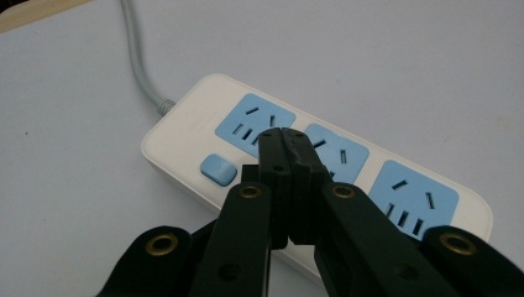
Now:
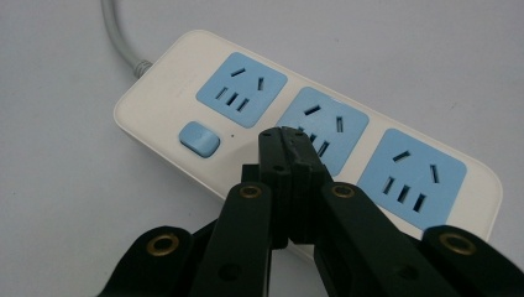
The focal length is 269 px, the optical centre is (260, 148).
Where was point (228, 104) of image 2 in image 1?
[243, 139]
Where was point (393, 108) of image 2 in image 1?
[391, 141]
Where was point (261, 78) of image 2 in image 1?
[272, 116]
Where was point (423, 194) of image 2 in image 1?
[420, 219]
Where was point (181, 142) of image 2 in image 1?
[201, 172]
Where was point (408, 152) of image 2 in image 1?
[405, 181]
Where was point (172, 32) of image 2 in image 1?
[191, 75]
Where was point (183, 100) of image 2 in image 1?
[204, 135]
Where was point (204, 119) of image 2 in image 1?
[222, 152]
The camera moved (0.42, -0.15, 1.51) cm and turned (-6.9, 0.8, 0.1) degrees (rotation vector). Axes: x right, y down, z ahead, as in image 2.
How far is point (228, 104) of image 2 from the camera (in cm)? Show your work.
Same point in image 1: (243, 139)
Lens distortion: small
Without the rotation = (243, 139) rotated by (6.9, -0.8, -0.1) degrees = (239, 106)
Parallax in x = 239 - 228 = 11 px
Pixels from centre = 239 - 260 = -21 px
Depth = (focal length * move right - pixels from centre * move ahead) / parallax = (269 * 0.42 - (-21) * 1.51) / 11 = (112.98 - (-31.71)) / 11 = 144.69 / 11 = 13.2 cm
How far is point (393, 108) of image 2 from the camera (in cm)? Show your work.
Same point in image 1: (391, 141)
Lens distortion: small
Without the rotation = (391, 141) rotated by (6.9, -0.8, -0.1) degrees = (388, 108)
Parallax in x = 388 - 393 = -5 px, too small to triangulate
Depth by eye ~ 15.4 cm
